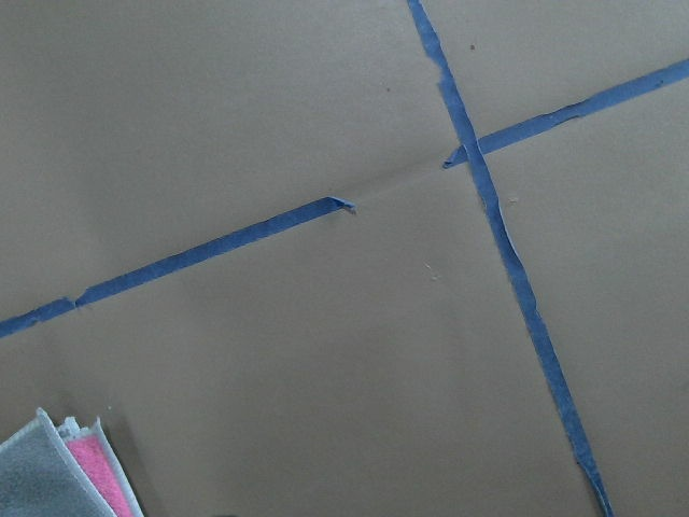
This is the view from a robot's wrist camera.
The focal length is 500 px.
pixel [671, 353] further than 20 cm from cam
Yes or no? Yes
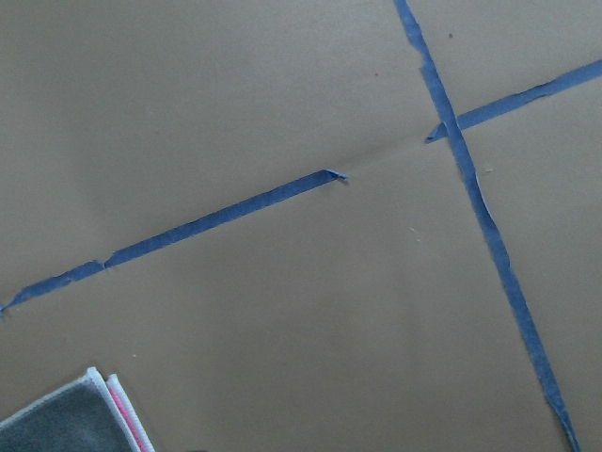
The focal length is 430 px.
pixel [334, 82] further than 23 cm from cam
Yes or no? Yes
